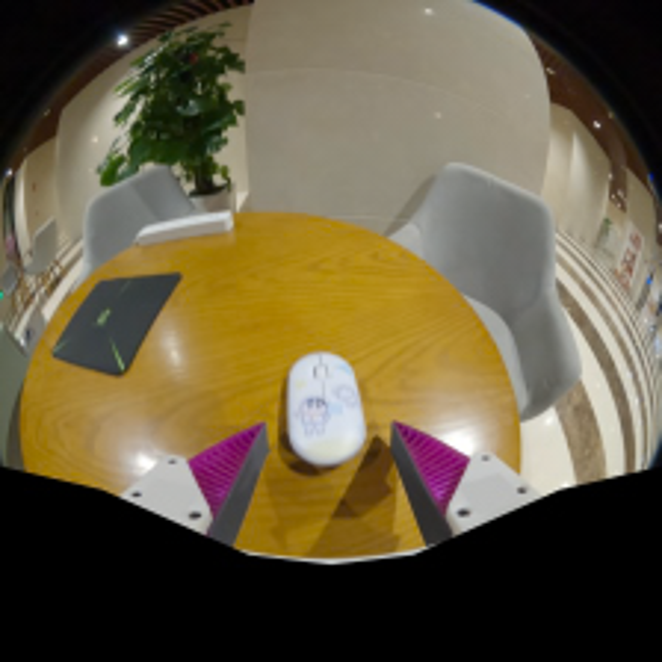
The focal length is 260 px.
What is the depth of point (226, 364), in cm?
24.9
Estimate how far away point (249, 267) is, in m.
0.369
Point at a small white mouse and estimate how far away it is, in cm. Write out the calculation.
Pixel: (326, 412)
Edge pixels: (288, 409), (362, 409)
Span in the image = 362 - 288 = 74 px
True span ≈ 5.8 cm
Depth = focal length * true span / span in the image = 260 * 5.8 / 74 = 20.4 cm
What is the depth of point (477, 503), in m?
0.063
